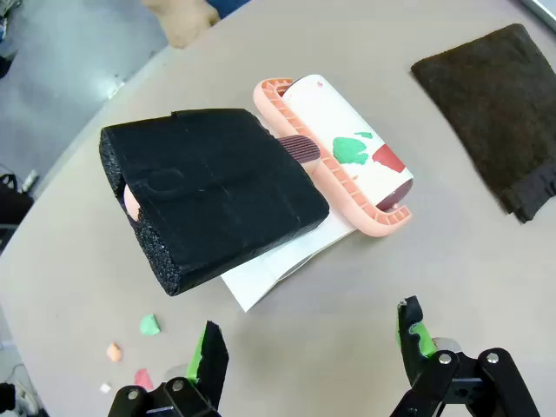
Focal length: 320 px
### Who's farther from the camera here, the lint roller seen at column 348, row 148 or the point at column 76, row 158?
The point at column 76, row 158

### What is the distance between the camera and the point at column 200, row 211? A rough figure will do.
Around 12 cm

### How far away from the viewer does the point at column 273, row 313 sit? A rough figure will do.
Around 24 cm

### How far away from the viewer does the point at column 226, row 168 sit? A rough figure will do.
Around 14 cm

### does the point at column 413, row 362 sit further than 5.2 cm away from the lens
Yes

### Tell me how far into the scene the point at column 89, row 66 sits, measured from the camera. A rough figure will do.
Around 144 cm

